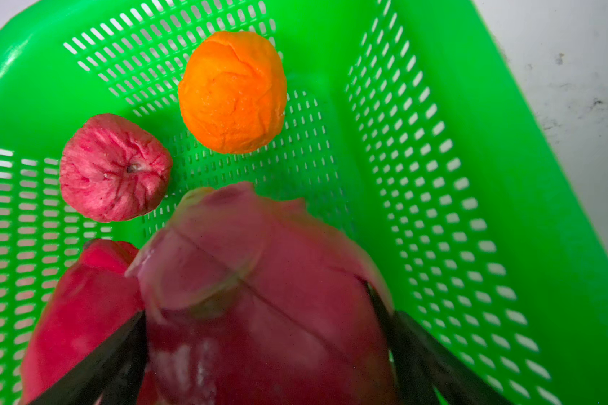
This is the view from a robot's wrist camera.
Prompt: gripper aperture needed for the orange ball?
Response: 65 millimeters.

